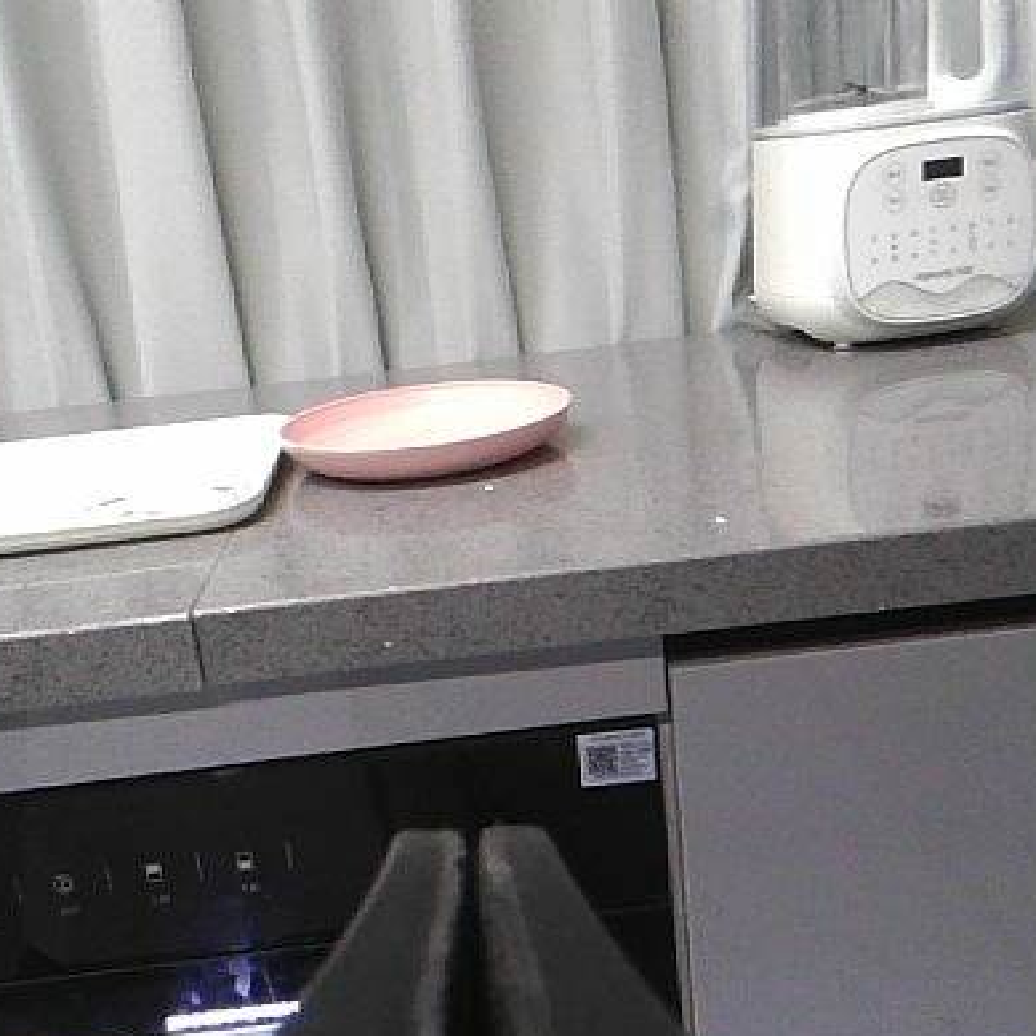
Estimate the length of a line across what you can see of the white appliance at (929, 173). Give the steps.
Physical size ≈ 21.1 cm
Edges: (755, 173), (1034, 173)
Apparent size = 1034 − 755 = 279 px
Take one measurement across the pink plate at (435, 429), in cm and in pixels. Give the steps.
Physical size ≈ 18.8 cm
Edges: (283, 445), (566, 416)
Apparent size = √((566 − 283)² + (445 − 416)²) = 284 px
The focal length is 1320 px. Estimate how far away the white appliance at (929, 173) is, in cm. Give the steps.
Depth = focal length × physical size / apparent size = 1320 × 21.1 / 279 = 99.8 cm
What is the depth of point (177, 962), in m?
0.723
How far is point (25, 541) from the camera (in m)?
0.770
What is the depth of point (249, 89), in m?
1.179
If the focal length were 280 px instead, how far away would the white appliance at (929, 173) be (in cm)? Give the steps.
Depth = focal length × physical size / apparent size = 280 × 21.1 / 279 = 21.2 cm
